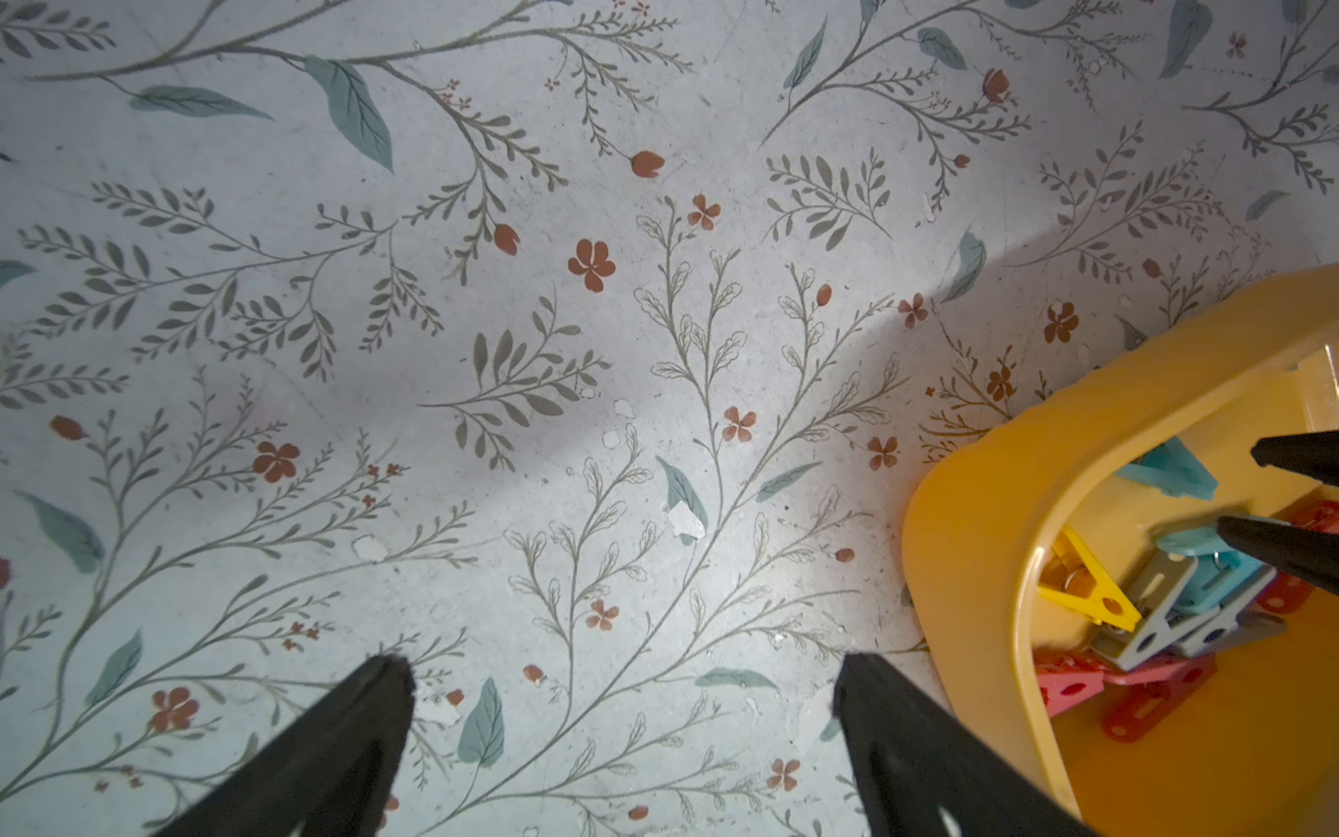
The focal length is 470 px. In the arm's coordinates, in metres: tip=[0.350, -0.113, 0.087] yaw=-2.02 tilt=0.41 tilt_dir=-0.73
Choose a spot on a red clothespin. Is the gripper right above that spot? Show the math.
Red clothespin: pixel (1151, 702)
Spot straight below the gripper: (619, 538)
Error right in the picture ≈ 0.223 m
Error up in the picture ≈ -0.073 m
Picture right, in the arm's axes = (cos(yaw), sin(yaw)) = (cos(-2.02), sin(-2.02)) = (-0.434, -0.901)
Picture up, in the arm's axes = (-sin(yaw), cos(yaw)) = (0.901, -0.434)
Move = error right × picture right + error up × picture up = 0.223 × (-0.434, -0.901) + (-0.073) × (0.901, -0.434) = (-0.163, -0.169) m
Target = tip + move = (0.350, -0.113) + (-0.163, -0.169) = (0.187, -0.282) m
Distance to move = √((-0.163)² + (-0.169)²) = 0.235 m
Lined up (within 0.02 m)? 0.235 ≥ 0.02, so no
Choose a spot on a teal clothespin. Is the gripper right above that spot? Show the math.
Teal clothespin: pixel (1169, 469)
Spot straight below the gripper: (619, 538)
Error right in the picture ≈ 0.219 m
Error up in the picture ≈ 0.021 m
Picture right, in the arm's axes = (cos(yaw), sin(yaw)) = (cos(-2.02), sin(-2.02)) = (-0.434, -0.901)
Picture up, in the arm's axes = (-sin(yaw), cos(yaw)) = (0.901, -0.434)
Move = error right × picture right + error up × picture up = 0.219 × (-0.434, -0.901) + 0.021 × (0.901, -0.434) = (-0.076, -0.206) m
Target = tip + move = (0.350, -0.113) + (-0.076, -0.206) = (0.274, -0.319) m
Distance to move = √((-0.076)² + (-0.206)²) = 0.220 m
Lined up (within 0.02 m)? 0.220 ≥ 0.02, so no
